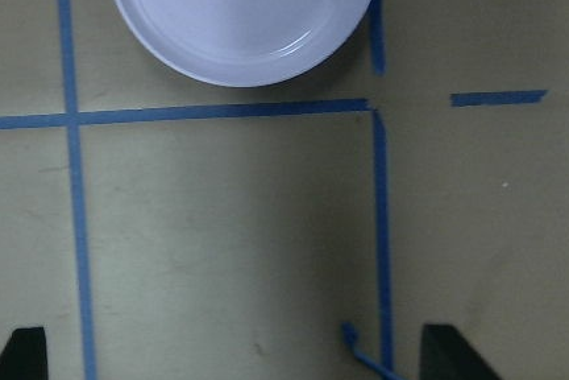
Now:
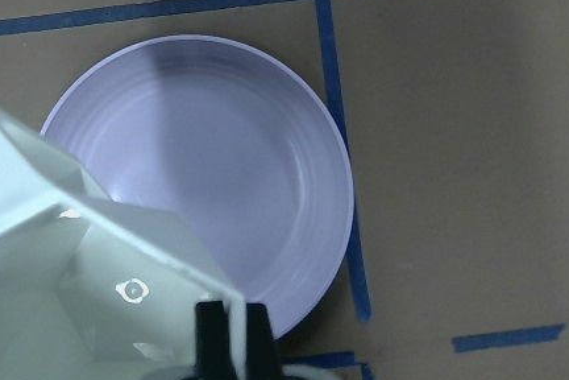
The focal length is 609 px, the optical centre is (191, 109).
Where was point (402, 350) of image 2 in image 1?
[407, 101]
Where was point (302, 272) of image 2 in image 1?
[330, 25]
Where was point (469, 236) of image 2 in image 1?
[473, 9]
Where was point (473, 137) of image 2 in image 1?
out of view
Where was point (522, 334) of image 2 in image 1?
[509, 95]
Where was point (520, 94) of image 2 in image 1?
out of view
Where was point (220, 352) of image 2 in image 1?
on the gripper
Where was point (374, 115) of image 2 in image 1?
out of view
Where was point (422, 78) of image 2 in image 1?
out of view
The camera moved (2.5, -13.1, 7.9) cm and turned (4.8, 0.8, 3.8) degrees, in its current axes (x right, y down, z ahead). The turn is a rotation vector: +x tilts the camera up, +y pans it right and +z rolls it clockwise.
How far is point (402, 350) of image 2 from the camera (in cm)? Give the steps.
Match in image 1: (407, 101)
Lens distortion: small
Without the rotation = (407, 101) rotated by (-4.8, -0.8, -3.8) degrees = (398, 138)
Shift in y = 138 - 350 = -212 px
Pixels from centre = 138 - 109 = 29 px
Depth = (focal length * move down - pixels from centre * move ahead) / shift = (609 * (-13.1) - 29 * 7.9) / (-212) = (-7977.9 - 229.1) / (-212) = -8207 / (-212) = 38.7 cm
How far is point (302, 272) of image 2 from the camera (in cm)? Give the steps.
Match in image 1: (330, 25)
Lens distortion: small
Without the rotation = (330, 25) rotated by (-4.8, -0.8, -3.8) degrees = (316, 68)
Shift in y = 68 - 272 = -204 px
Pixels from centre = 68 - 109 = -41 px
Depth = (focal length * move down - pixels from centre * move ahead) / shift = (609 * (-13.1) - (-41) * 7.9) / (-204) = (-7977.9 - (-323.9)) / (-204) = -7654 / (-204) = 37.5 cm
